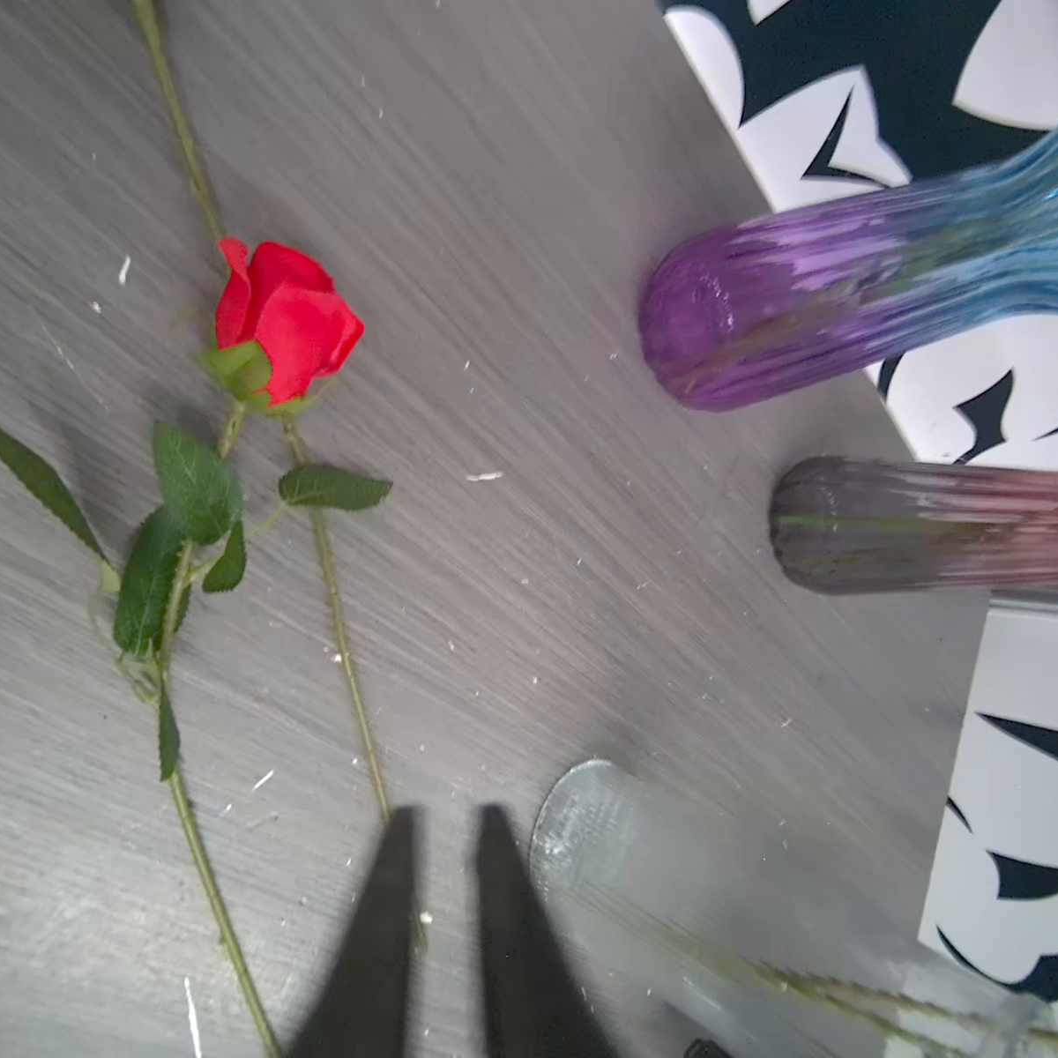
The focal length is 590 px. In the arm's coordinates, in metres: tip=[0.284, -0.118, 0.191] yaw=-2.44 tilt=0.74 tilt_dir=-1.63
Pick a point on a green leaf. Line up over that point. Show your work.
Green leaf: pixel (30, 468)
Where the gripper would land: (205, 654)
Offset right in the picture ≈ -0.062 m
Offset up in the picture ≈ 0.069 m
Picture right, in the arm's axes = (cos(yaw), sin(yaw)) = (cos(-2.44), sin(-2.44)) = (-0.764, -0.645)
Picture up, in the arm's axes = (-sin(yaw), cos(yaw)) = (0.645, -0.764)
Move = offset right * picture right + offset up * picture up = -0.062 * (-0.764, -0.645) + 0.069 * (0.645, -0.764) = (0.092, -0.013) m
Goal = tip + move = (0.284, -0.118) + (0.092, -0.013) = (0.376, -0.131) m
Length of the move = sqrt(0.092^2 + (-0.013)^2) = 0.093 m
Lined up to begin with (within 0.02 m)? 0.093 >= 0.02, so no
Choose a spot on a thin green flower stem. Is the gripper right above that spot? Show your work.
Thin green flower stem: pixel (189, 152)
Where the gripper would land: (205, 654)
Offset right in the picture ≈ -0.011 m
Offset up in the picture ≈ 0.195 m
Picture right, in the arm's axes = (cos(yaw), sin(yaw)) = (cos(-2.44), sin(-2.44)) = (-0.764, -0.645)
Picture up, in the arm's axes = (-sin(yaw), cos(yaw)) = (0.645, -0.764)
Move = offset right * picture right + offset up * picture up = -0.011 * (-0.764, -0.645) + 0.195 * (0.645, -0.764) = (0.134, -0.142) m
Goal = tip + move = (0.284, -0.118) + (0.134, -0.142) = (0.418, -0.260) m
Length of the move = sqrt(0.134^2 + (-0.142)^2) = 0.195 m
Lined up (within 0.02 m)? 0.195 >= 0.02, so no
